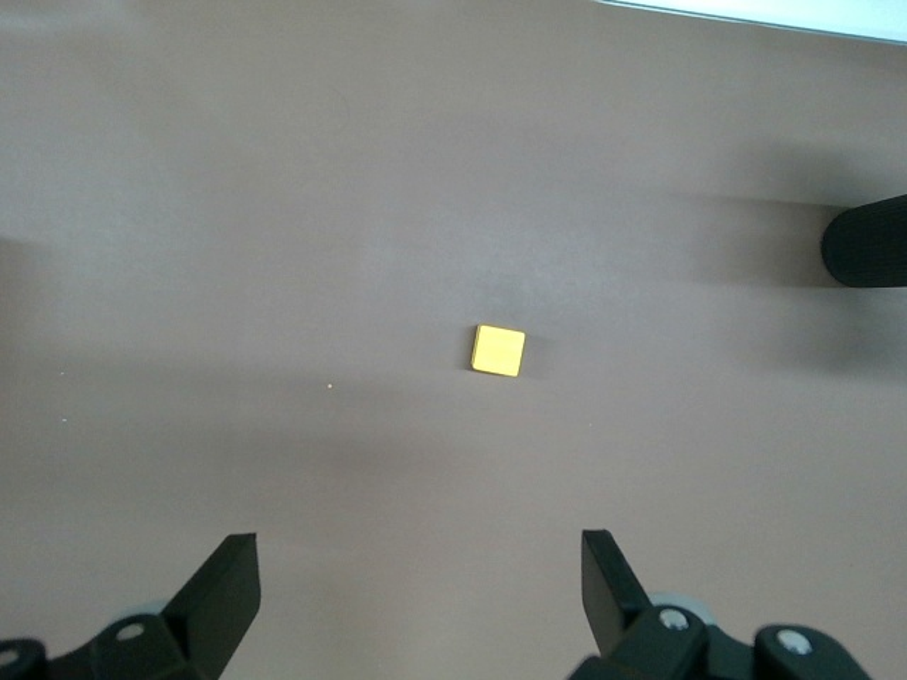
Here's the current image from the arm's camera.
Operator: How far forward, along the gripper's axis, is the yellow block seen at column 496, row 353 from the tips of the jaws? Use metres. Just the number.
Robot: 0.445
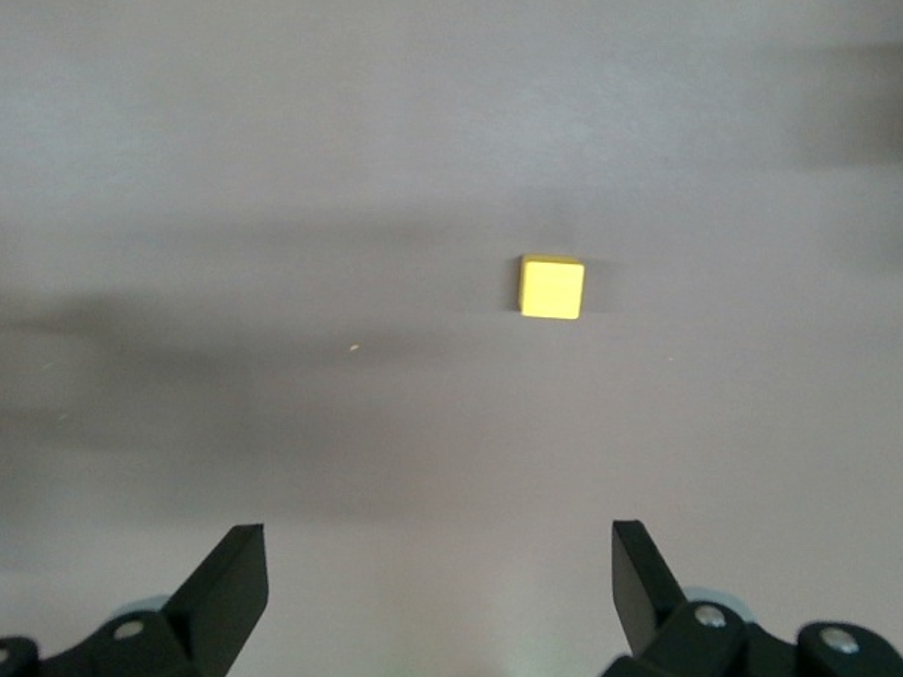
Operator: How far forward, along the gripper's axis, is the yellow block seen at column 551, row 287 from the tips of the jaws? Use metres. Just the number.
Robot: 0.362
